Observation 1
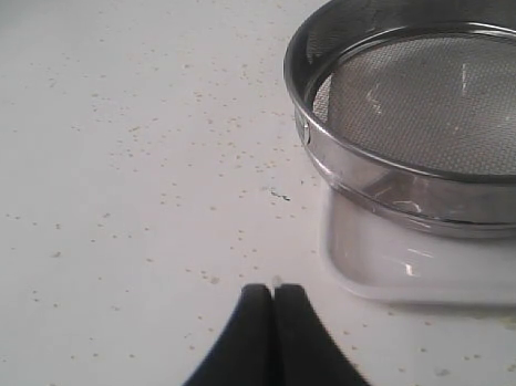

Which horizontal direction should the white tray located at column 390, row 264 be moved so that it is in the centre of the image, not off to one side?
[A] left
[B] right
[A]
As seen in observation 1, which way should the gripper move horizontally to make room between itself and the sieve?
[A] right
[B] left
[B]
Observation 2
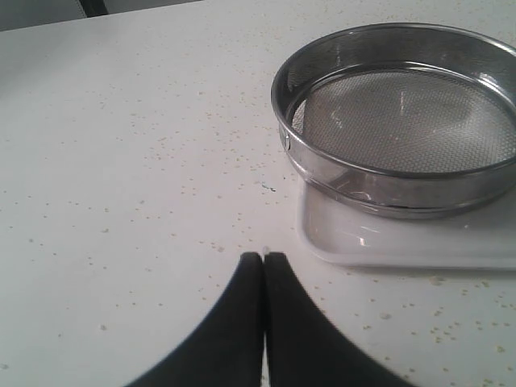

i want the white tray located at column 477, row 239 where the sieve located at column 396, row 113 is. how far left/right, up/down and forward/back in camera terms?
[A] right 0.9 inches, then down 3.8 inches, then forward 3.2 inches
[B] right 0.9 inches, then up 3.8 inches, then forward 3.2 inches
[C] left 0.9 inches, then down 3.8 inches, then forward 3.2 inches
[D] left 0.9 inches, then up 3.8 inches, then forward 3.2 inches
[D]
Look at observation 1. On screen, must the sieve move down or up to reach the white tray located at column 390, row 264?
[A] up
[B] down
[B]
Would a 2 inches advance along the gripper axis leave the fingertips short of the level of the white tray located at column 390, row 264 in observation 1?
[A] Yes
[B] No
[A]
